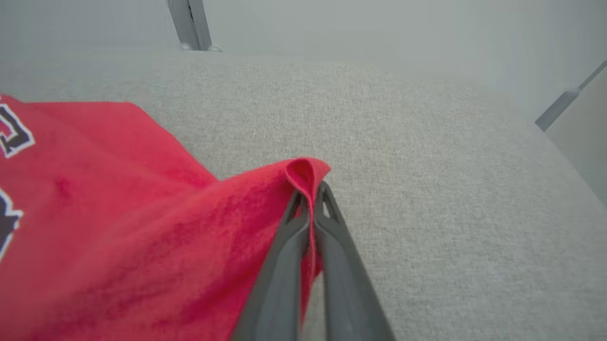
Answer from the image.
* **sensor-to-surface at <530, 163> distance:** 7.8 in
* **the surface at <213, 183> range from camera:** 5.7 in
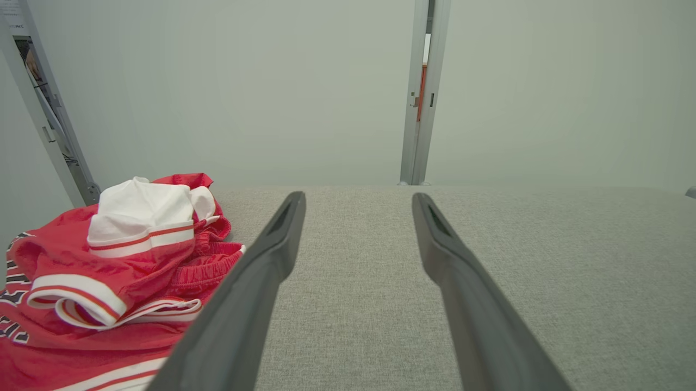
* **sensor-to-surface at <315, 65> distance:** 26.1 in
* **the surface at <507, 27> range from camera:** 24.5 in
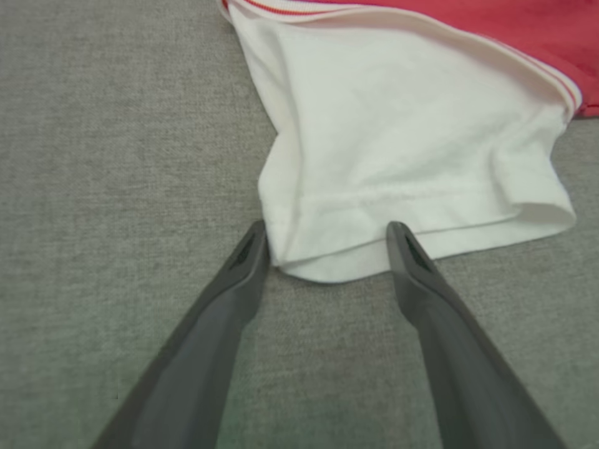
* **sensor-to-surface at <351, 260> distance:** 3.9 in
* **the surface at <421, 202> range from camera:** 4.1 in
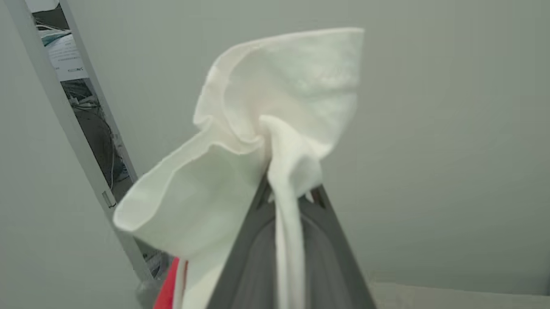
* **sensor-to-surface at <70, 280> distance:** 19.3 in
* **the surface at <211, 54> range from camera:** 22.8 in
